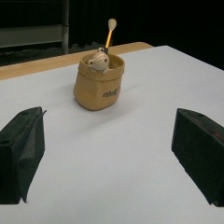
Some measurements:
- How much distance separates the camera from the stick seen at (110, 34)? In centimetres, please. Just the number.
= 37.3
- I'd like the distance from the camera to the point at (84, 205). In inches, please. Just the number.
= 8.6
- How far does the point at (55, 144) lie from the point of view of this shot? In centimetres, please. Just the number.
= 28.1
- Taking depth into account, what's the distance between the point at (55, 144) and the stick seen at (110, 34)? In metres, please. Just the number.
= 0.222
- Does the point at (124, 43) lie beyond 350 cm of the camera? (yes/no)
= no
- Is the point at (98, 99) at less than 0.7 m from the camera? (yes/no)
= yes
